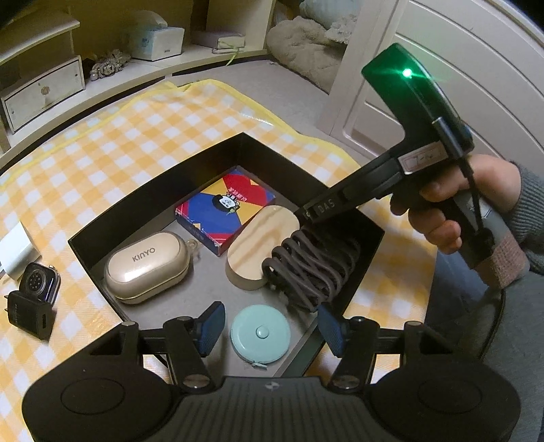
[INFO] depth to the surface at (x=131, y=156) (inches): 10.5
[INFO] the surface at (x=240, y=162) distance to camera (inches): 10.7
[INFO] camera depth of the surface at (x=279, y=256) (inches): 7.9
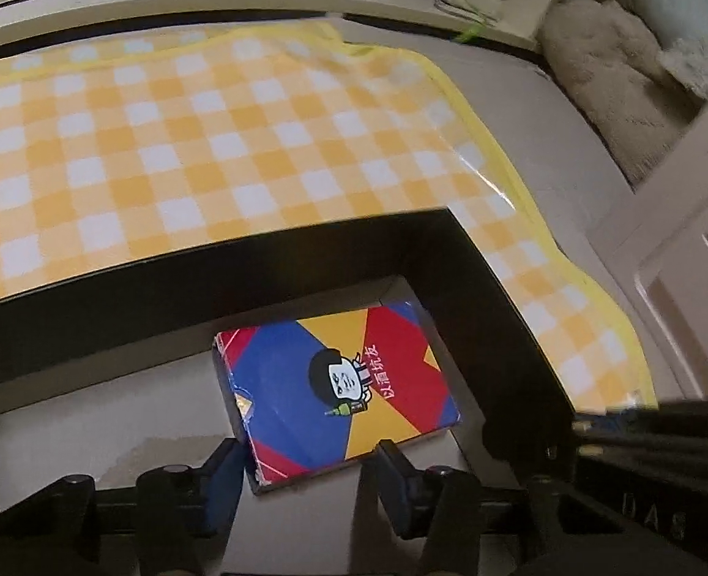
[INFO] depth to the surface at (x=582, y=414) (inches): 5.7
[INFO] the surface at (x=349, y=179) distance to camera (inches): 10.2
[INFO] camera depth of the surface at (x=385, y=280) (inches): 8.1
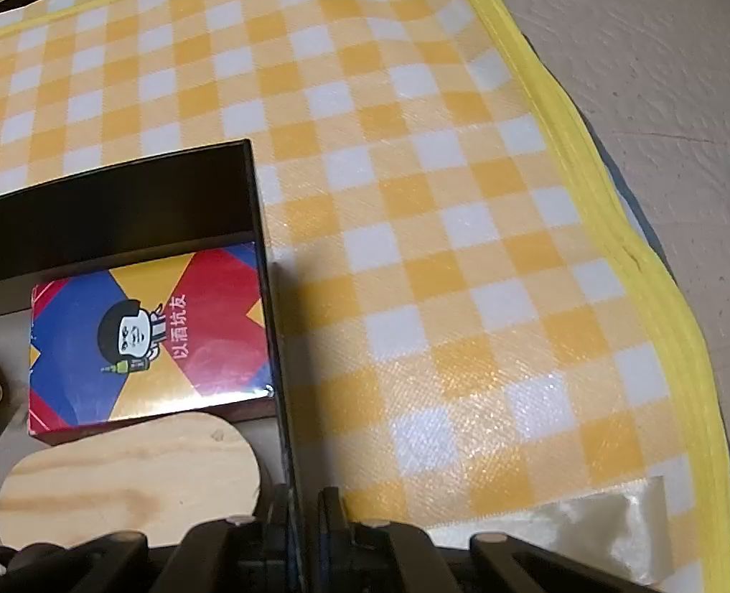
[INFO] depth to the surface at (x=154, y=88) (inches): 9.5
[INFO] the surface at (x=714, y=491) distance to camera (inches): 5.9
[INFO] camera depth of the surface at (x=450, y=72) (inches): 9.4
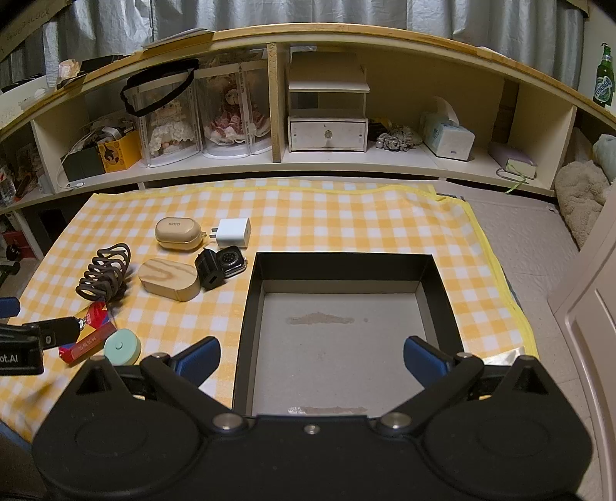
[INFO] depth to the surface at (x=186, y=254) (inches): 15.4
[INFO] the surface at (x=549, y=251) distance to camera (inches): 17.2
[INFO] camera depth of the surface at (x=121, y=278) (inches): 12.3
